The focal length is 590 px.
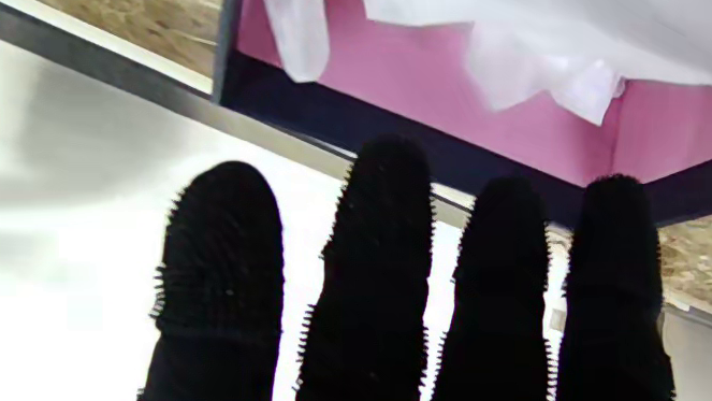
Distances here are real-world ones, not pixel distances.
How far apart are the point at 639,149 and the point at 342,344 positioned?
0.429 feet

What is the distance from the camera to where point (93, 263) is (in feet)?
1.260

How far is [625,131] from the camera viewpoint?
7.19 inches

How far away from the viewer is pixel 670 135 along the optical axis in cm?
16.4

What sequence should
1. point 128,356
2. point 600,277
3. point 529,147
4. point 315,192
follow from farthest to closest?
point 315,192
point 128,356
point 529,147
point 600,277

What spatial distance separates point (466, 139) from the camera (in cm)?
18.1

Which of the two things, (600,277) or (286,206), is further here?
(286,206)

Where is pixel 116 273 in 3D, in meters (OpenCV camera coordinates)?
(-0.144, 0.047, 0.389)

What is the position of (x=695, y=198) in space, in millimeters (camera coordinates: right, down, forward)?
(94, -1, 151)

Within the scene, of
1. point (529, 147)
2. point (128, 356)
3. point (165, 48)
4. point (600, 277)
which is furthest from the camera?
point (128, 356)

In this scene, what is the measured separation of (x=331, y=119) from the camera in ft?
0.576

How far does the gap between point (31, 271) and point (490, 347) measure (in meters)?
0.345

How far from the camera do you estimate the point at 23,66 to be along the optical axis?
379 mm

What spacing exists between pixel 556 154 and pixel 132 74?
0.971 ft

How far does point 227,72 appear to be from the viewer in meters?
0.157

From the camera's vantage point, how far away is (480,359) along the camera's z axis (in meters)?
0.092

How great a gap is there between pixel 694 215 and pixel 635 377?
82 mm

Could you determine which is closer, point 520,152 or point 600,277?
point 600,277

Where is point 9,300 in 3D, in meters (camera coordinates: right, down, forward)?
(-0.191, 0.058, 0.364)

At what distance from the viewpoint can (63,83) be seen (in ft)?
1.270

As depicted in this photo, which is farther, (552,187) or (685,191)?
(552,187)

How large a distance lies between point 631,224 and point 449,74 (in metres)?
0.088

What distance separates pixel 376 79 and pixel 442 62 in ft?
0.065
